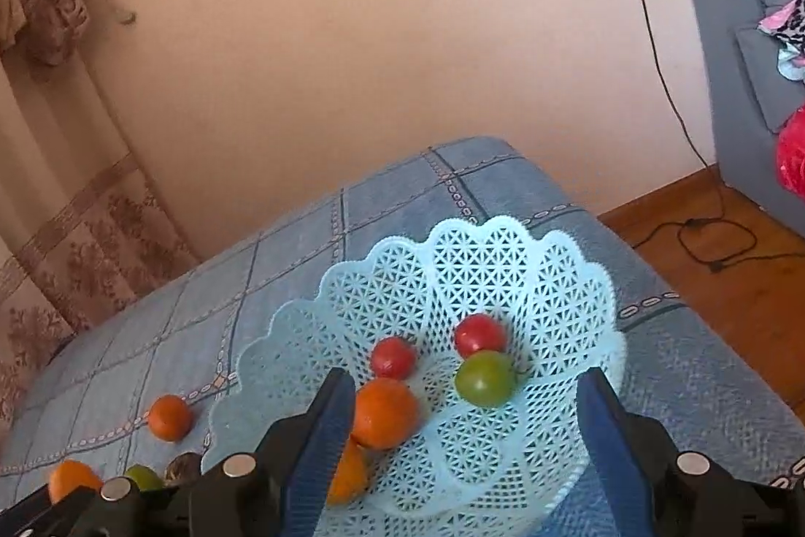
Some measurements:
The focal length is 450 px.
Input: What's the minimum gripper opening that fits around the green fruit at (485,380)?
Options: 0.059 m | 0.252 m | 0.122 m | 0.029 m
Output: 0.029 m
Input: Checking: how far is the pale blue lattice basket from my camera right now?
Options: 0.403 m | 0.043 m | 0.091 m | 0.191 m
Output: 0.191 m
